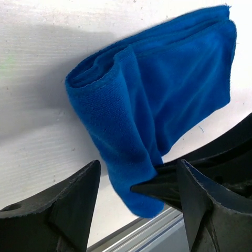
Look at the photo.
The gap between the jaw tips and the blue towel at pixel 157,79 is about 3.9 inches.
